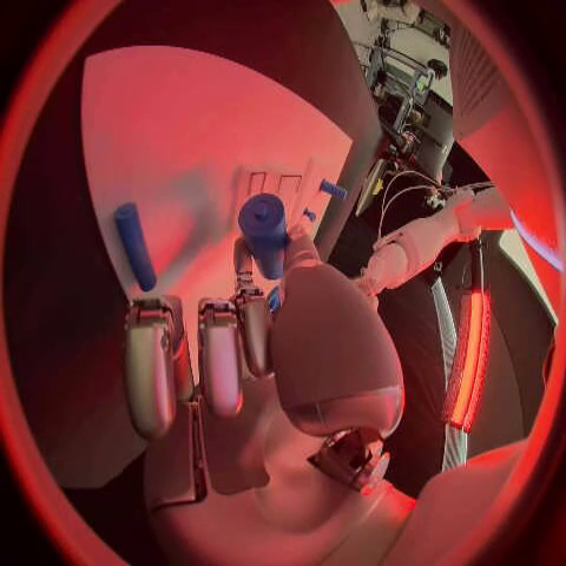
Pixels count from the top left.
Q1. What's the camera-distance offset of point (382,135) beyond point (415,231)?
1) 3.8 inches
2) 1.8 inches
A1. 1

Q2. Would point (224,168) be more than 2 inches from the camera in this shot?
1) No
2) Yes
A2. 2

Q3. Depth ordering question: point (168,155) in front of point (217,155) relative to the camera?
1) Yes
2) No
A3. 1

